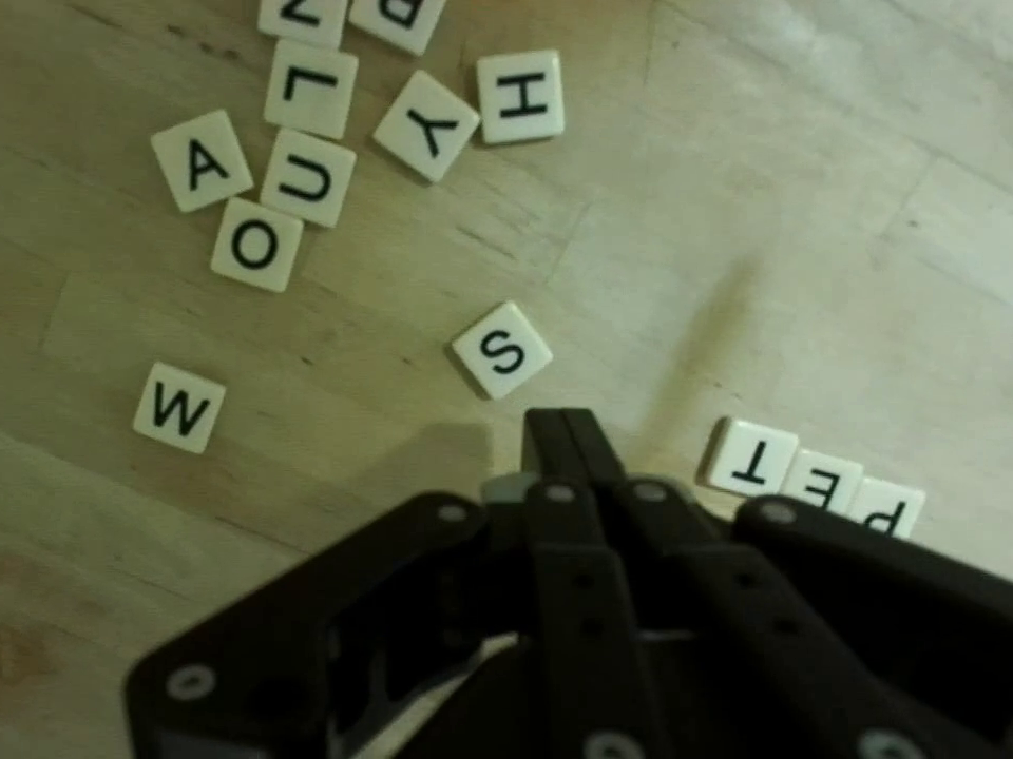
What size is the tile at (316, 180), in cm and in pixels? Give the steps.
True size: about 1.9 cm
Opposite edges: (269, 165), (346, 191)
Apparent size = sqrt((346 - 269)^2 + (191 - 165)^2) = 81 px
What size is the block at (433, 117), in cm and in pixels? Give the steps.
True size: about 1.9 cm
Opposite edges: (403, 161), (451, 93)
Apparent size = sqrt((451 - 403)^2 + (161 - 93)^2) = 83 px
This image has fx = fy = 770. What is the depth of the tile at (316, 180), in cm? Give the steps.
Depth = focal length * true size / apparent size = 770 * 1.9 / 81 = 18.1 cm
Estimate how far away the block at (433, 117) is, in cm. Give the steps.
Depth = focal length * true size / apparent size = 770 * 1.9 / 83 = 17.6 cm
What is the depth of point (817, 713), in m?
0.073
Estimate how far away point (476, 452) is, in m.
0.202
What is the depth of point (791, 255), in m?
0.191
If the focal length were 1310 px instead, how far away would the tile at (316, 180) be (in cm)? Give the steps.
Depth = focal length * true size / apparent size = 1310 * 1.9 / 81 = 30.7 cm
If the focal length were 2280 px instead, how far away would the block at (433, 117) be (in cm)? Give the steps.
Depth = focal length * true size / apparent size = 2280 * 1.9 / 83 = 52.2 cm
